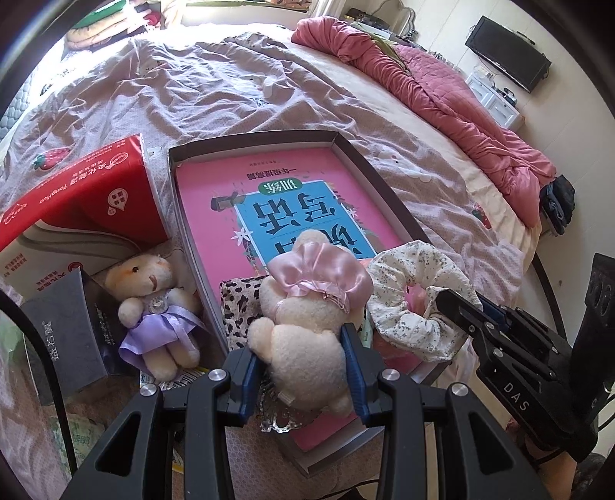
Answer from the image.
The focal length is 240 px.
Q1. Does the point at (447, 343) sit beyond the 10 centimeters mark from the camera?
(A) Yes
(B) No
A1. (A)

Q2. Going by depth from the camera, is the point at (386, 334) the nearer one relative to the point at (267, 324)?
(A) No
(B) Yes
A2. (A)

Q3. Less than 10 centimeters from the camera: is that where the point at (175, 191) is?
(A) Yes
(B) No
A3. (B)

Q4. Quick one: the point at (298, 138) or the point at (349, 416), which is farther out from the camera?
(A) the point at (298, 138)
(B) the point at (349, 416)
A4. (A)

Q5. distance from the point at (175, 191) to the point at (296, 410)?
(A) 19.6 centimeters
(B) 9.3 centimeters
(C) 4.4 centimeters
A5. (A)

Q6. How far apart are the point at (447, 343) and the point at (298, 138) in real space, point to point?
(A) 16.3 centimeters
(B) 48.4 centimeters
(C) 28.1 centimeters
A6. (C)

Q7. What's the depth to the point at (296, 410)?
(A) 9.9 centimeters
(B) 5.8 centimeters
A7. (A)

